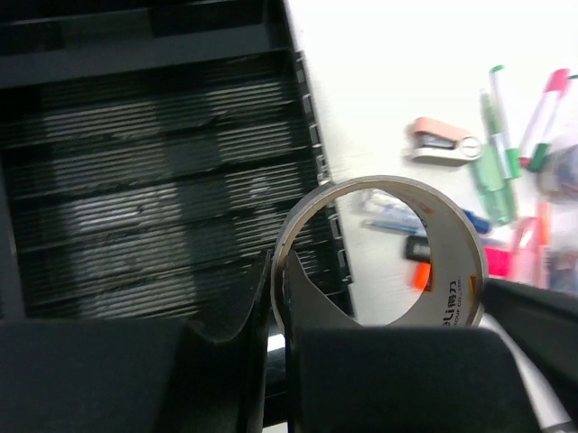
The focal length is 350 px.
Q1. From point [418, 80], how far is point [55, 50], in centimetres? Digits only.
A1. 35.2

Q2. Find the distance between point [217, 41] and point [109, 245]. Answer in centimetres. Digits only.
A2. 21.6

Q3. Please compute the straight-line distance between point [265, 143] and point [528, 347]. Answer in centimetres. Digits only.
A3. 27.1

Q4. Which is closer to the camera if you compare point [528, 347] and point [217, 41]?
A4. point [528, 347]

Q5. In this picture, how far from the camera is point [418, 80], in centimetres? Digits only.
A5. 36.6

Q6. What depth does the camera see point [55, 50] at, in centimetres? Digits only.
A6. 31.9

